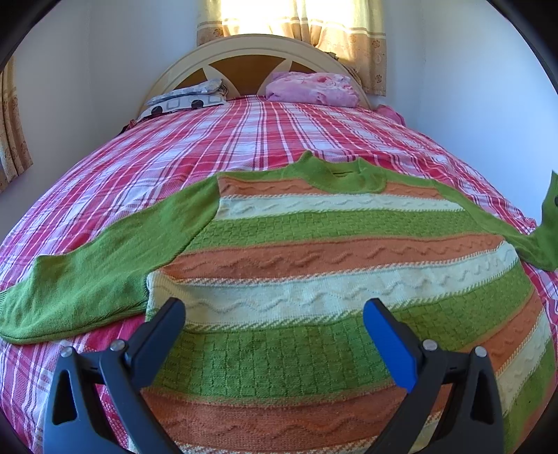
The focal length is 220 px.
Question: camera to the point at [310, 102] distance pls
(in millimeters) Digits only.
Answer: 1011

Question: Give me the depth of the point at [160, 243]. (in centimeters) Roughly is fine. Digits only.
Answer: 20

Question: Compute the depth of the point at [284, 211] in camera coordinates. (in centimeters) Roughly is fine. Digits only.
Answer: 23

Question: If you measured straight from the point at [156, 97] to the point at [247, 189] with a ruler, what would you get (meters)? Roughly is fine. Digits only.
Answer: 1.37

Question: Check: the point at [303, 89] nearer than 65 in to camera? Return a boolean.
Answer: True

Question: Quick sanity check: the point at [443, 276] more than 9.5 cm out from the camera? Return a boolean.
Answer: True

